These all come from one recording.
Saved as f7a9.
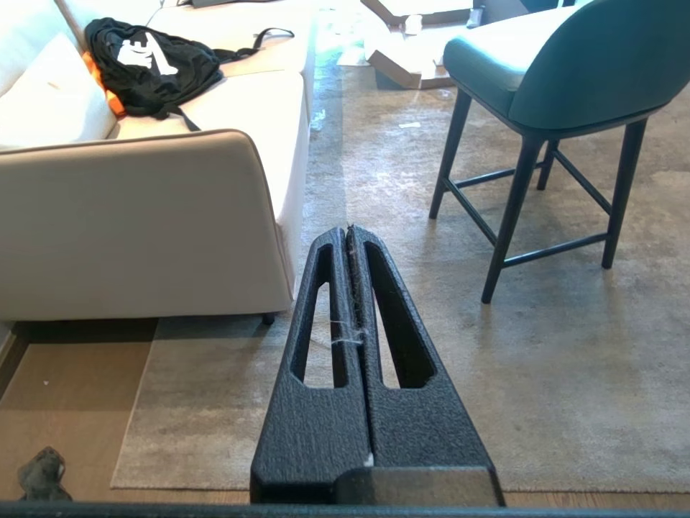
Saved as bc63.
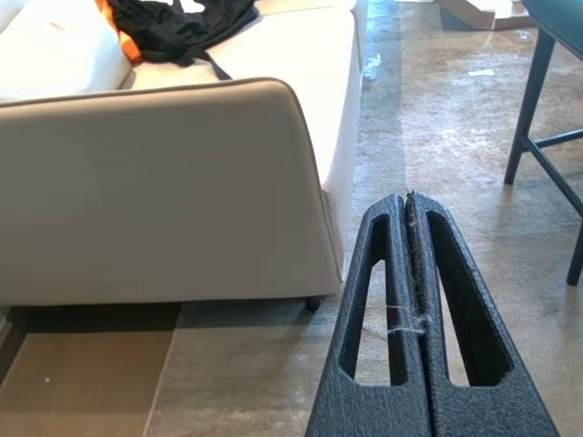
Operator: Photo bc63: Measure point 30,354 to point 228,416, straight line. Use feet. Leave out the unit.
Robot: 1.9
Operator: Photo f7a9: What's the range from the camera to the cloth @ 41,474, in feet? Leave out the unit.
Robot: 3.3
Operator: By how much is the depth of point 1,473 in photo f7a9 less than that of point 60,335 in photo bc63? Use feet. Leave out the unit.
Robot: 1.2
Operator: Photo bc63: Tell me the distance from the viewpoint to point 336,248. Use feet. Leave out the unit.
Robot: 3.6
